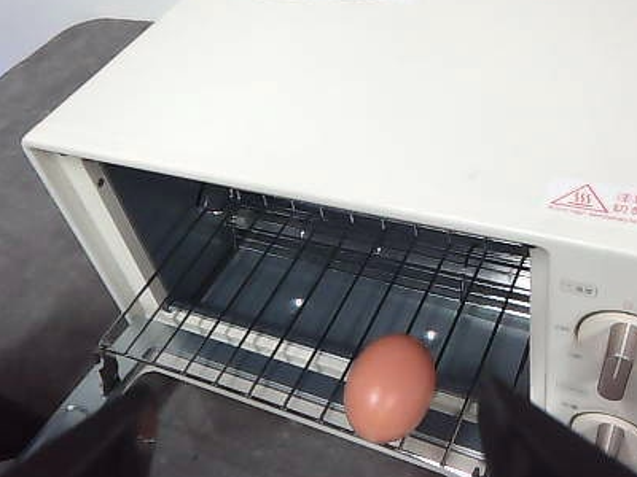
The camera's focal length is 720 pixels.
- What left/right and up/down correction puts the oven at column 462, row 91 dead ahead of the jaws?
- 7.2 centimetres to the right, 0.9 centimetres up
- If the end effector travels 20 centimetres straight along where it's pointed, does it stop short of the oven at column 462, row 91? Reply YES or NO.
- YES
